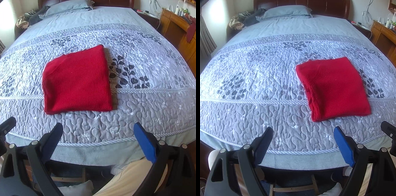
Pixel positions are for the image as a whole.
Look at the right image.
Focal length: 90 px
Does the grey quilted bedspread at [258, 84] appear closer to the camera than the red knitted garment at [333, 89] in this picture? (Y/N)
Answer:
N
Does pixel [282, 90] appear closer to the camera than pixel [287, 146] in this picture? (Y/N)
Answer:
N
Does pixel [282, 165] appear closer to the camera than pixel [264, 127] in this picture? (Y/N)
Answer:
Y
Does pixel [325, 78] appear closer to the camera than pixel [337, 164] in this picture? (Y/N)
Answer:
N
